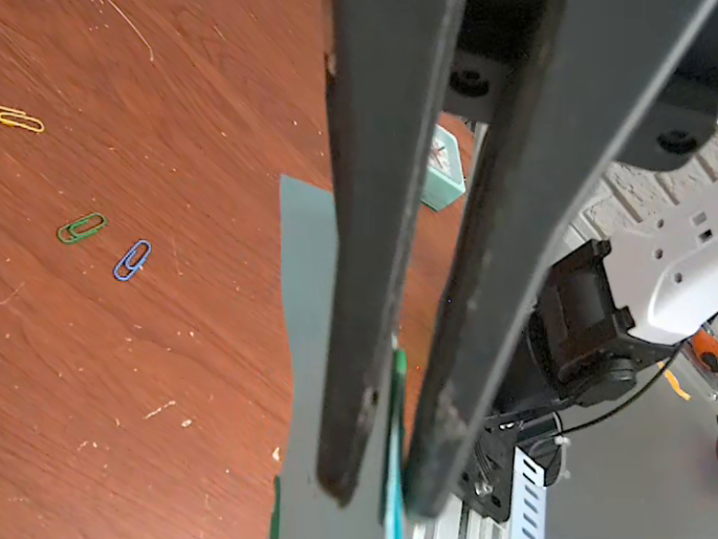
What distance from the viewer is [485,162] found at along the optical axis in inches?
3.93

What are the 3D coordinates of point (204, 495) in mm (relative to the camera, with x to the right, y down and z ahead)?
(-73, 101, 341)

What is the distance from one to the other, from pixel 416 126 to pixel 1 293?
27.7 centimetres

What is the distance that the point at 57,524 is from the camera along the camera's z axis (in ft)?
0.957

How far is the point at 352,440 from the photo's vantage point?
103 millimetres

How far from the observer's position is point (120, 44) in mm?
417

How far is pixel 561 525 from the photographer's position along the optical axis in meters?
0.532

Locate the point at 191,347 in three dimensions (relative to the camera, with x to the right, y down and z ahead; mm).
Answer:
(-86, 38, 369)

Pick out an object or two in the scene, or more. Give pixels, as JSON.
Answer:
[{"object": "green paperclip", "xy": [399, 365]}]

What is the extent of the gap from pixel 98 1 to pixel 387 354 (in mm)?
384

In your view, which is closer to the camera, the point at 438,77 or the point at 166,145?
the point at 438,77

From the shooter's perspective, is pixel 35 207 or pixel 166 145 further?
pixel 166 145

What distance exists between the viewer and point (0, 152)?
0.339 metres

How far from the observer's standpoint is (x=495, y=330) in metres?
0.096

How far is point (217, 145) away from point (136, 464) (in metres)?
0.191

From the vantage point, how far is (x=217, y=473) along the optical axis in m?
0.350

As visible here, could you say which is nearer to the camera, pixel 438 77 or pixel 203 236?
pixel 438 77
